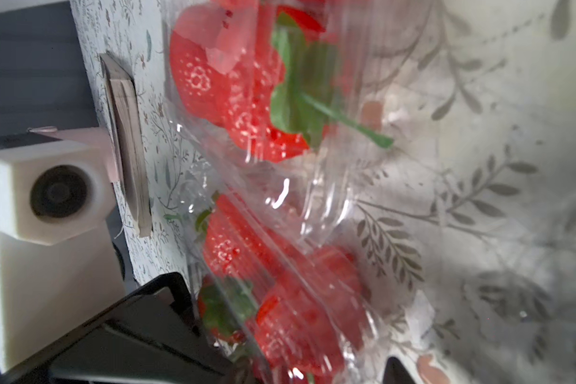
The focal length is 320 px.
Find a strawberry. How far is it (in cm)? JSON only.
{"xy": [298, 327], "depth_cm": 10.3}
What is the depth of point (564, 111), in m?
0.064
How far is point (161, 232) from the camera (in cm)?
37.1
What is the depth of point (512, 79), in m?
0.070
